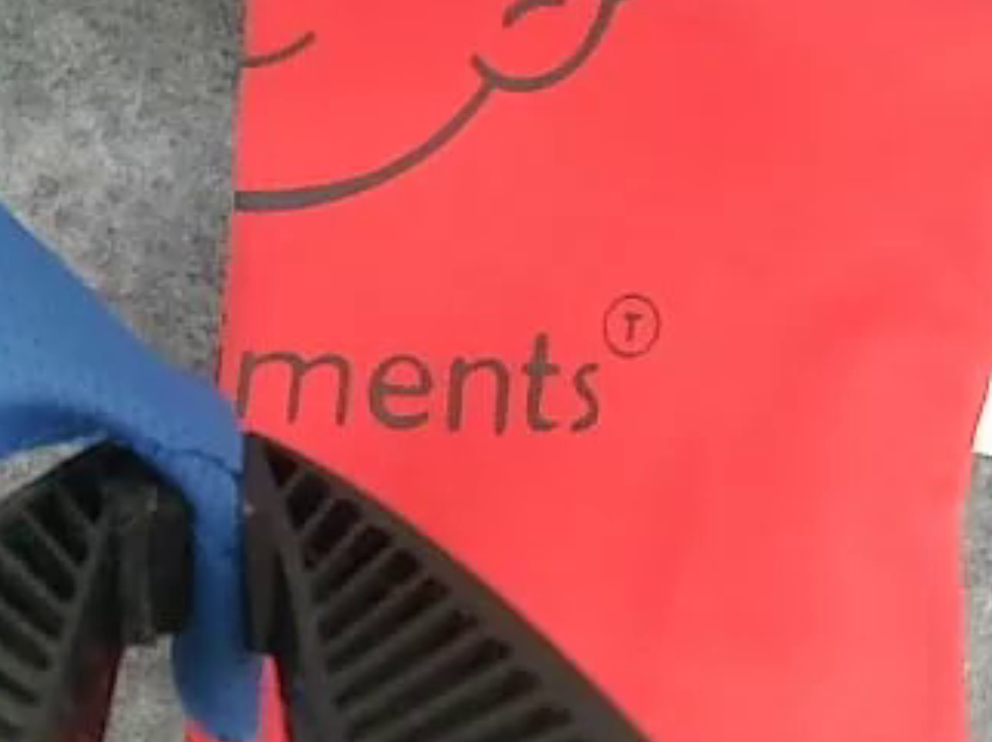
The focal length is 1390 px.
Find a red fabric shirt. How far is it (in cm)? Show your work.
Position in the image: (633, 238)
Edges: (224, 360), (968, 438)
Apparent span = sqrt((968 - 224)**2 + (438 - 360)**2) = 748 px
True span ~ 13.4 cm
Distance = focal length * true span / apparent span = 1390 * 13.4 / 748 = 24.9 cm
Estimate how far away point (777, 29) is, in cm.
24.2
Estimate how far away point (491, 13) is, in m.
0.24
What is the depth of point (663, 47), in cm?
24.2
